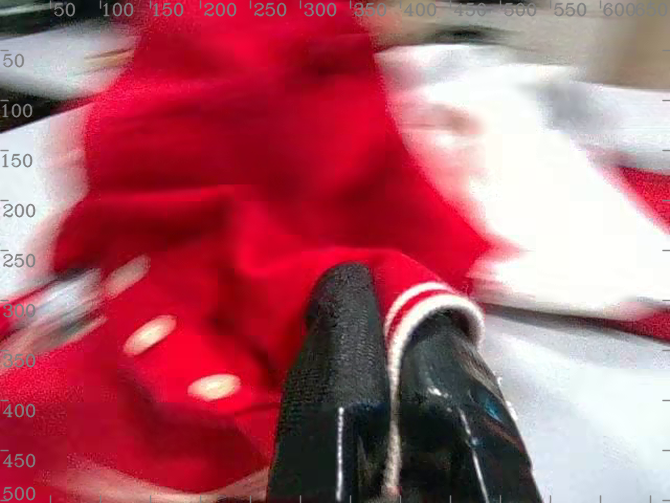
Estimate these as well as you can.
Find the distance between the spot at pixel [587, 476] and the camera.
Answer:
15.8 centimetres.
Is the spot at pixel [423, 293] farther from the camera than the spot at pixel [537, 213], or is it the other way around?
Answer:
The spot at pixel [537, 213].
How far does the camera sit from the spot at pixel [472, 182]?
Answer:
24.7 centimetres.
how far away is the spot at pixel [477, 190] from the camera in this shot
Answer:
24.1 centimetres.
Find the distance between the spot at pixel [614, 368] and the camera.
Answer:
19.2 centimetres.
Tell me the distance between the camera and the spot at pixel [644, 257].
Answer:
20.9 centimetres.
